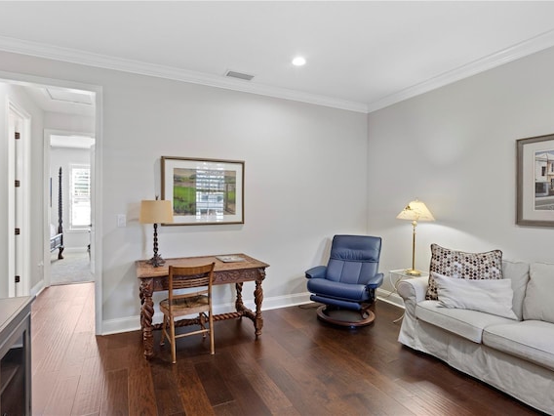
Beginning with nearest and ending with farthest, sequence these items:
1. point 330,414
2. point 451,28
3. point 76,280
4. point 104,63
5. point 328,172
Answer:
1. point 330,414
2. point 451,28
3. point 104,63
4. point 328,172
5. point 76,280

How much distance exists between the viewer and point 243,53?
10.4 ft

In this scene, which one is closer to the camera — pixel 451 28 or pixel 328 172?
pixel 451 28

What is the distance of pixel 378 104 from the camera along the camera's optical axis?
4645mm

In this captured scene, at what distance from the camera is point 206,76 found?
12.1ft

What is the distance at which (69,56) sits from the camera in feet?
10.2

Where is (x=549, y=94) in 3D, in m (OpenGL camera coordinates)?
(2.37, 0.99, -2.90)

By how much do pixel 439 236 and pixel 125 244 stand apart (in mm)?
3484

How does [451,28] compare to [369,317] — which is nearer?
[451,28]

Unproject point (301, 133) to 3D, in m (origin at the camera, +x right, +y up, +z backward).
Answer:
(0.33, 1.00, -4.37)

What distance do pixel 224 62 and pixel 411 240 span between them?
305 centimetres

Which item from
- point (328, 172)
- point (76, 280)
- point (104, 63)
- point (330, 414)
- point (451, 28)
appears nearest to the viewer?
point (330, 414)

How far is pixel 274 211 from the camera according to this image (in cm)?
420

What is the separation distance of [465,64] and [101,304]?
4.47 m

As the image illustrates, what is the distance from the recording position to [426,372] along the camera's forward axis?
266 centimetres

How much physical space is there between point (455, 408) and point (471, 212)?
79.3 inches

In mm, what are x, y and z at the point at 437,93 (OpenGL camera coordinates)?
(1868, 1337, -3859)

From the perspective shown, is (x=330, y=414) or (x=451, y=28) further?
(x=451, y=28)

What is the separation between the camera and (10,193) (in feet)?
12.5

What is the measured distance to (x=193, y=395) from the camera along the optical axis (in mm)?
2295

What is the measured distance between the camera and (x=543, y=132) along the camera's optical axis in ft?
9.63

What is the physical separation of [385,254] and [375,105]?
2.10 m

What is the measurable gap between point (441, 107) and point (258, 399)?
3552 mm
